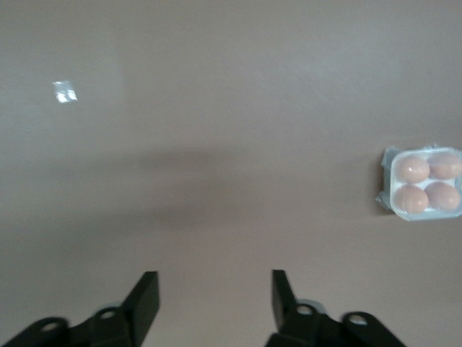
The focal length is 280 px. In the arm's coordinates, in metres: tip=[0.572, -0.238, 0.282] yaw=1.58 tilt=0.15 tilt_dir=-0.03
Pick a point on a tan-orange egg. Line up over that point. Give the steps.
Tan-orange egg: pixel (411, 169)
Spot straight below the gripper: (227, 173)
Gap right in the image ≈ 0.263 m
Gap up in the image ≈ 0.010 m
Image right, in the arm's axes = (cos(yaw), sin(yaw)) = (cos(1.58), sin(1.58)) = (-0.009, 1.000)
Image up, in the arm's axes = (-sin(yaw), cos(yaw)) = (-1.000, -0.009)
Move = gap right * image right + gap up * image up = 0.263 * (-0.009, 1.000) + 0.010 * (-1.000, -0.009) = (-0.012, 0.263) m
Target = tip + move = (0.572, -0.238) + (-0.012, 0.263) = (0.560, 0.025) m
Length of the move = sqrt((-0.012)^2 + 0.263^2) = 0.263 m
Lined up to begin with (within 0.02 m)? 0.263 >= 0.02, so no
